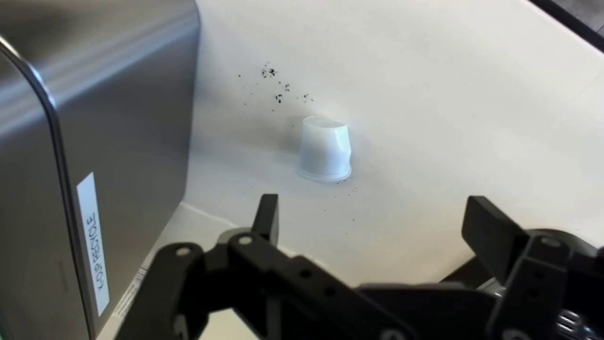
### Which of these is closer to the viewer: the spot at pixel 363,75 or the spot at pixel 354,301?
the spot at pixel 354,301

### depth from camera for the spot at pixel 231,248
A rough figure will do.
111 millimeters

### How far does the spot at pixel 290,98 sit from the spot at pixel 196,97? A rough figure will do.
86 millimeters

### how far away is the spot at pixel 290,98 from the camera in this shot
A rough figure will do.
302 millimeters

